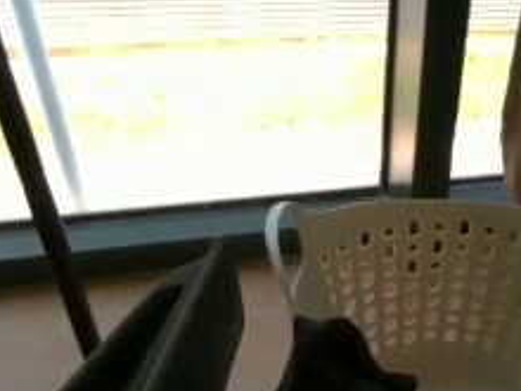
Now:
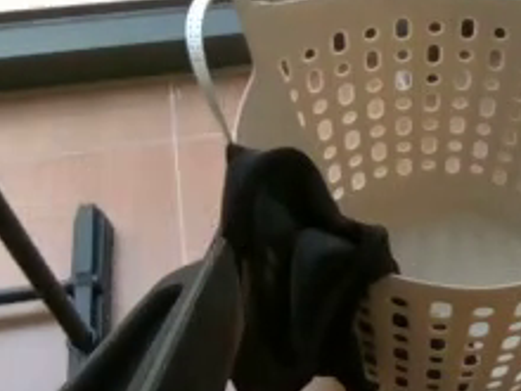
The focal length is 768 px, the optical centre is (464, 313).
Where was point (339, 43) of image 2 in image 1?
[365, 240]
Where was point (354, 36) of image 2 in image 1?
[376, 235]
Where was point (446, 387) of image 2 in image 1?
out of view
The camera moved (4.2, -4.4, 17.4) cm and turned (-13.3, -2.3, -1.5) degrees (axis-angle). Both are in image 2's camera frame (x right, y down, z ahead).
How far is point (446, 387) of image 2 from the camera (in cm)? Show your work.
Same point in image 1: out of view, so can't triangulate
Depth by eye ~ 74.2 cm
